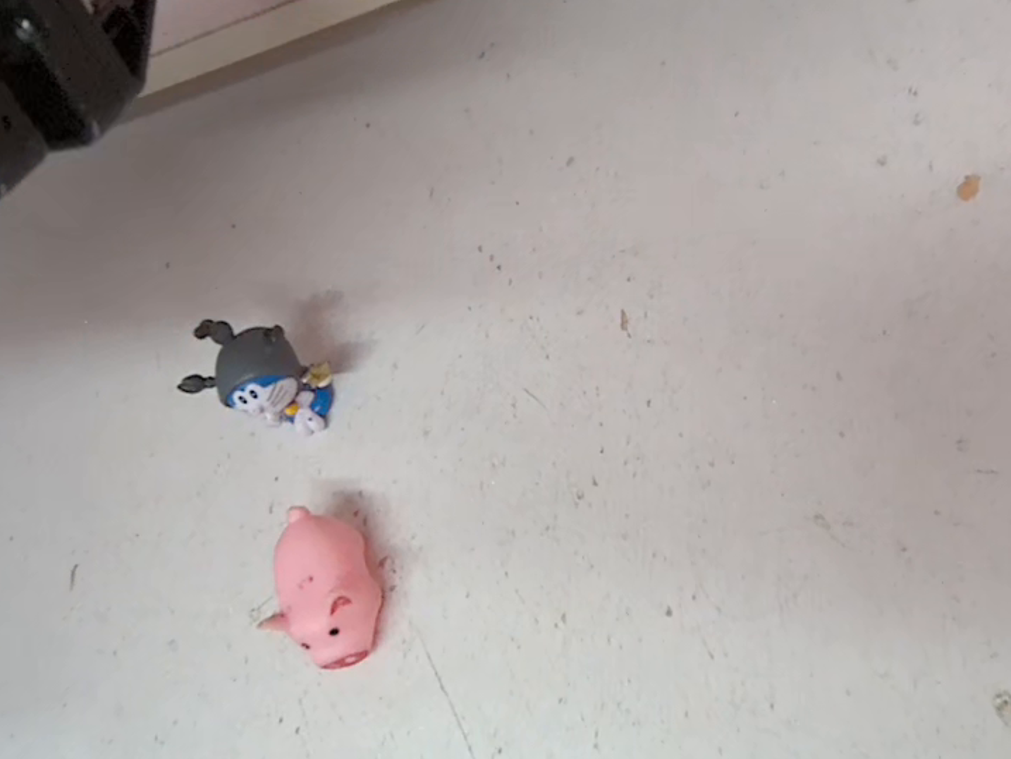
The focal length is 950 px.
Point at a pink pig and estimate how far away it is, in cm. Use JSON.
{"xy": [329, 589], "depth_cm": 30.8}
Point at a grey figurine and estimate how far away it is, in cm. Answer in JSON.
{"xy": [281, 388], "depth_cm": 33.2}
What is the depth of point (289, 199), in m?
0.39
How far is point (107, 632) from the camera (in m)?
0.37
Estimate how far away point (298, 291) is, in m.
0.38
